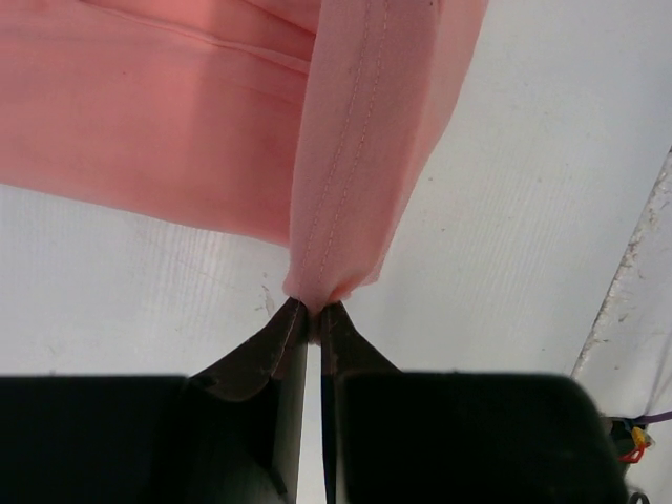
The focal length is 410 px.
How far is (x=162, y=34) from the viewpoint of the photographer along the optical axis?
223 mm

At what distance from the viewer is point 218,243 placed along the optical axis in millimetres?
275

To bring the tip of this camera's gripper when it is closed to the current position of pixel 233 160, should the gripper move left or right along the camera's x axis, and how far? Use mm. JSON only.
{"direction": "left", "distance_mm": 55}

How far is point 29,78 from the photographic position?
0.215m

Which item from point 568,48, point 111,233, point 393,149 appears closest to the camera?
point 393,149

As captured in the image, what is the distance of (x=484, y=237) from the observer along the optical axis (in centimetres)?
31.4

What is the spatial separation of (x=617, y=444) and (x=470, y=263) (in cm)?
30.1

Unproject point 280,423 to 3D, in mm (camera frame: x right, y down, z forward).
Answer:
(-12, 38, 94)

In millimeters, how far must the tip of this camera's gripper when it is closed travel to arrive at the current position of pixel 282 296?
150

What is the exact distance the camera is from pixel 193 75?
0.233 meters

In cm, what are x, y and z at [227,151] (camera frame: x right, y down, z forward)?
(-6.3, -6.5, 24.9)

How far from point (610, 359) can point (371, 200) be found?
1.195ft

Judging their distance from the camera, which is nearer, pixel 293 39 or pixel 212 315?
pixel 293 39

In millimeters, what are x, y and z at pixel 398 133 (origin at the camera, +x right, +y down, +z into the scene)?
(22, -42, 137)

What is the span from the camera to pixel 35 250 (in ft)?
0.831

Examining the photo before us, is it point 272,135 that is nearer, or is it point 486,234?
point 272,135

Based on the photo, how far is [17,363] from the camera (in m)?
0.272

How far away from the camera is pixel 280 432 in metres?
0.093

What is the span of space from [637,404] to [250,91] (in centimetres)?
46.3

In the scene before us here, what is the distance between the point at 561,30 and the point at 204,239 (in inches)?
11.03

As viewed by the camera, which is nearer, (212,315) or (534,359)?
(212,315)

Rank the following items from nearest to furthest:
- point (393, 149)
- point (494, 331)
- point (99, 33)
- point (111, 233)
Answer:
point (393, 149)
point (99, 33)
point (111, 233)
point (494, 331)

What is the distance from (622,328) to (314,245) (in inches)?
14.27

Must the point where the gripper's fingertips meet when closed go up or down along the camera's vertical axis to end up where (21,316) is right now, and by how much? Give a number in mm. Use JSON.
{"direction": "down", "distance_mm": 21}

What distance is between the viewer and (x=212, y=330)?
0.963 ft

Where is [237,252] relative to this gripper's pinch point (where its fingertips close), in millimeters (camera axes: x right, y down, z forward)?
(-58, -21, 130)

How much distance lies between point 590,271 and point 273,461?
35.1cm
